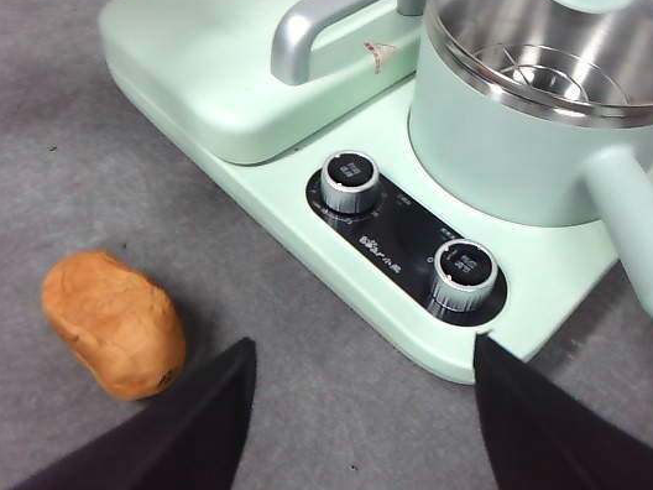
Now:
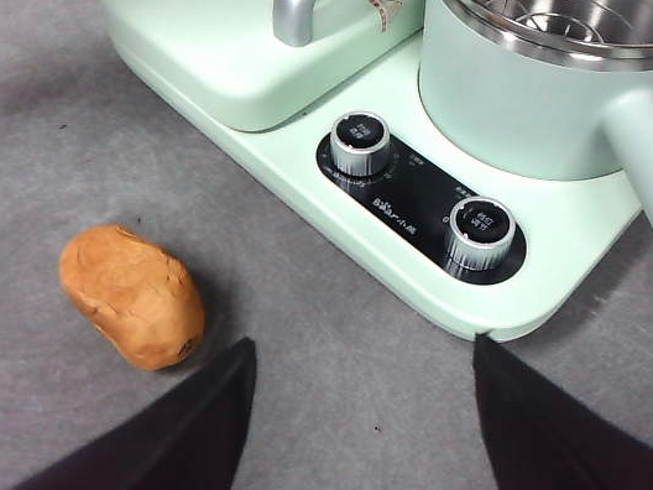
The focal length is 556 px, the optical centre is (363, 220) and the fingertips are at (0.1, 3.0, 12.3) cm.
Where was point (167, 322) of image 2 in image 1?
[147, 352]
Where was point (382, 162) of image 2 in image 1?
[370, 201]
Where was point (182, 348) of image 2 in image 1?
[162, 379]
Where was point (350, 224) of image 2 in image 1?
[336, 260]
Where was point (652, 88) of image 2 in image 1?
[631, 145]
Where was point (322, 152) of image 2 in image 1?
[311, 188]
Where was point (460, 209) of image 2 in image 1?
[445, 251]
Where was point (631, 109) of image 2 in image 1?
[611, 164]
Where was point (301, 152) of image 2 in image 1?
[290, 187]
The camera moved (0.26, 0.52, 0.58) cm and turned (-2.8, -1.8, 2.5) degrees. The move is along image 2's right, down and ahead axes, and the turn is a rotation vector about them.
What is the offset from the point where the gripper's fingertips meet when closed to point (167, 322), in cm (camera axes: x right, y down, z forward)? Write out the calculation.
In image 1: (147, 352)
Lens distortion: small
Without the rotation = (147, 352) rotated by (2.8, 1.8, -2.5) degrees = (174, 331)
Disparity in y = 331 - 322 = 9 px, too small to triangulate
Estimated depth ≈ 27.7 cm
Right of the camera = (x - centre x) * depth / focal length = (167 - 363) * 27.7 / 556 = -9.8 cm
Down from the camera = (y - centre y) * depth / focal length = (322 - 220) * 27.7 / 556 = 5.1 cm
From the fingertips = (right, down, depth) - fingertips = (-9.8, 5.1, 27.7) - (0.1, 3.0, 12.3) = (-9.9, 2.1, 15.4) cm
Between the fingers? no
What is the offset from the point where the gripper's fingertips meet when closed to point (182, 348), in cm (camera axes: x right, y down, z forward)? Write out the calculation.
In image 1: (162, 379)
Lens distortion: small
Without the rotation = (162, 379) rotated by (2.8, 1.8, -2.5) degrees = (190, 356)
Disparity in x = 190 - 182 = 8 px, too small to triangulate
Estimated depth ≈ 28.5 cm
Right of the camera = (x - centre x) * depth / focal length = (182 - 363) * 28.5 / 556 = -9.3 cm
Down from the camera = (y - centre y) * depth / focal length = (348 - 220) * 28.5 / 556 = 6.6 cm
From the fingertips = (right, down, depth) - fingertips = (-9.3, 6.6, 28.5) - (0.1, 3.0, 12.3) = (-9.4, 3.6, 16.2) cm
Between the fingers? no
